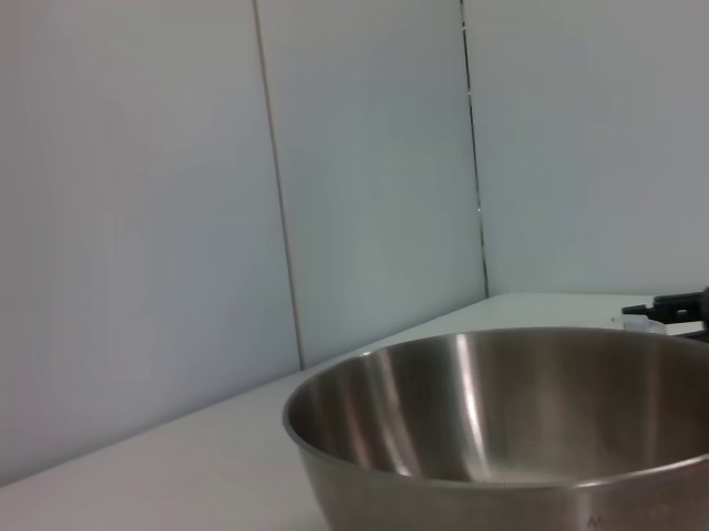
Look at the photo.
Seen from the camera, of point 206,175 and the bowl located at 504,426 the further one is point 206,175.
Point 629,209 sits 0.828 m from the camera.
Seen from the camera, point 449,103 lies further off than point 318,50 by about 0.170 m.
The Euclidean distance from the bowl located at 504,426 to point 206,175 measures 0.375 m.
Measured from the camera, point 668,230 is 0.801 m away.
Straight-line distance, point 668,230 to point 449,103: 0.317 m.
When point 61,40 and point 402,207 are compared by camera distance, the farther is point 402,207.
